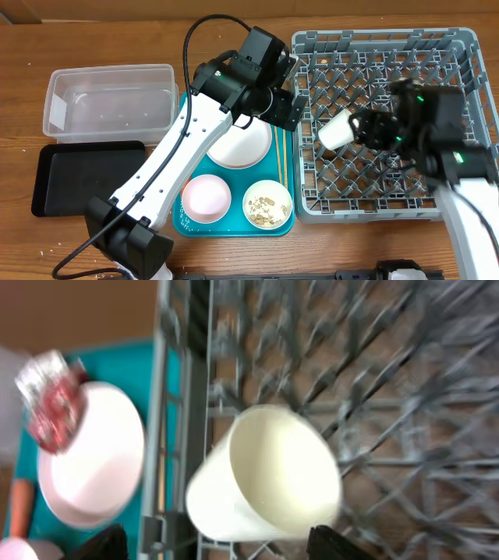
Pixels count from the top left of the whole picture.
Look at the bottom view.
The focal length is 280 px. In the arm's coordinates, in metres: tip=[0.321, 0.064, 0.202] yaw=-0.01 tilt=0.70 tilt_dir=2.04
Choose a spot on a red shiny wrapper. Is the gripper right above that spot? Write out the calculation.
Red shiny wrapper: at (49, 403)
Spot straight below the gripper: (252, 524)
Error right in the image ≈ -0.299 m
Error up in the image ≈ 0.124 m
Image right, in the arm's axes = (cos(yaw), sin(yaw)) = (cos(-0.01), sin(-0.01)) = (1.000, -0.010)
Image up, in the arm's axes = (-sin(yaw), cos(yaw)) = (0.010, 1.000)
Move = error right * image right + error up * image up = -0.299 * (1.000, -0.010) + 0.124 * (0.010, 1.000) = (-0.298, 0.127) m
Target = tip + move = (0.321, 0.064) + (-0.298, 0.127) = (0.023, 0.191) m
Length of the move = sqrt((-0.298)^2 + 0.127^2) = 0.324 m
Lined up (within 0.02 m)? 0.324 >= 0.02, so no
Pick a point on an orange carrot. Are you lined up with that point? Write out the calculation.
Orange carrot: at (20, 505)
Spot straight below the gripper: (252, 524)
Error right in the image ≈ -0.380 m
Error up in the image ≈ -0.013 m (measured parallel to the ground, though from here the point appears above the landing spot)
Image right, in the arm's axes = (cos(yaw), sin(yaw)) = (cos(-0.01), sin(-0.01)) = (1.000, -0.010)
Image up, in the arm's axes = (-sin(yaw), cos(yaw)) = (0.010, 1.000)
Move = error right * image right + error up * image up = -0.380 * (1.000, -0.010) + (-0.013) * (0.010, 1.000) = (-0.380, -0.009) m
Target = tip + move = (0.321, 0.064) + (-0.380, -0.009) = (-0.059, 0.055) m
Length of the move = sqrt((-0.380)^2 + (-0.009)^2) = 0.380 m
Lined up (within 0.02 m)? 0.380 >= 0.02, so no
